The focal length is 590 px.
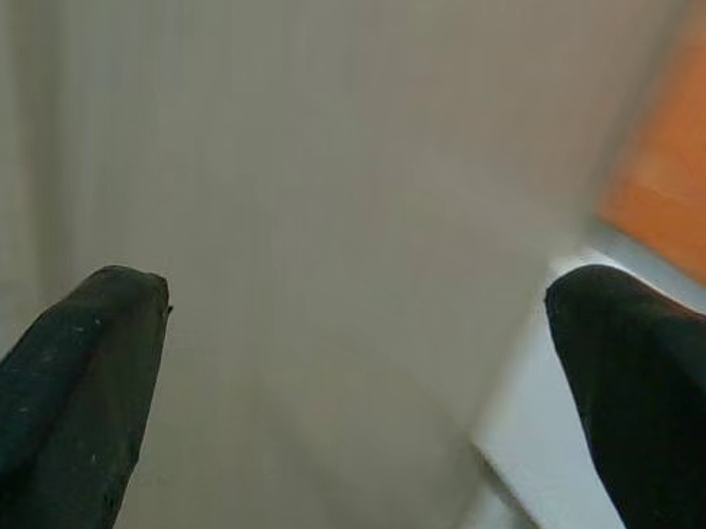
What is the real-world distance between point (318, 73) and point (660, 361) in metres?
0.162

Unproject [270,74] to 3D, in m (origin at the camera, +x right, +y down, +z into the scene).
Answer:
(-0.028, -0.064, 0.197)

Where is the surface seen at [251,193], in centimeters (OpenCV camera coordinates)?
(-3.9, -2.7, 22.2)

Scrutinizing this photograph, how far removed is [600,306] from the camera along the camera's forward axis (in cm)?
8.8

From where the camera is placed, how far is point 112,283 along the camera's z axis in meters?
0.084

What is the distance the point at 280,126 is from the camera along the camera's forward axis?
0.211 m

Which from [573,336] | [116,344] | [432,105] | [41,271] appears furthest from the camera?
[432,105]

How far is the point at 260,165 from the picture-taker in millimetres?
217

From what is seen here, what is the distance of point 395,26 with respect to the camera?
0.693 ft

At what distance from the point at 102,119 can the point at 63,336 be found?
12.8 cm

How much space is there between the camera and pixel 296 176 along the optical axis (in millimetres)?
228

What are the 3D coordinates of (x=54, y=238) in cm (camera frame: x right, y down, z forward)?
(-9.8, -0.9, 18.8)

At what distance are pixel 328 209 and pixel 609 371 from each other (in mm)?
173

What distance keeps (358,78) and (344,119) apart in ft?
0.053

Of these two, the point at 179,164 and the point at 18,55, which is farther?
the point at 179,164

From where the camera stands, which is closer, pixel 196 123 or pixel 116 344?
pixel 116 344

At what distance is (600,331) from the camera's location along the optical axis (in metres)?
0.088

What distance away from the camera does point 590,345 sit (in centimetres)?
9.1

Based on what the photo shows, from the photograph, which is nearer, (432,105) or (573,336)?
(573,336)

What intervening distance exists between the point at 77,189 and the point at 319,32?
0.095 meters

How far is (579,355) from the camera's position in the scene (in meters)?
0.095

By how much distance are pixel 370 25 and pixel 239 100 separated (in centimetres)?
5.3

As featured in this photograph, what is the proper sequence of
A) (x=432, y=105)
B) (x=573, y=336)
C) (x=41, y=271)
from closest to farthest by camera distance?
(x=573, y=336) → (x=41, y=271) → (x=432, y=105)
